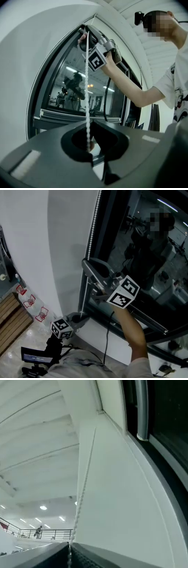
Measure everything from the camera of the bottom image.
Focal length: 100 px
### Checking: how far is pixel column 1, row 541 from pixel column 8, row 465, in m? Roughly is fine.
around 4.31m

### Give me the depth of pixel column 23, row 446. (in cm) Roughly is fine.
around 132cm

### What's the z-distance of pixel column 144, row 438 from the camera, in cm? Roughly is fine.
around 36cm

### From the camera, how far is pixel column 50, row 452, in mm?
around 1448mm

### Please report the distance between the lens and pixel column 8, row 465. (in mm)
around 1468mm

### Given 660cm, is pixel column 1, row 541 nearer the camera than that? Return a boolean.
true

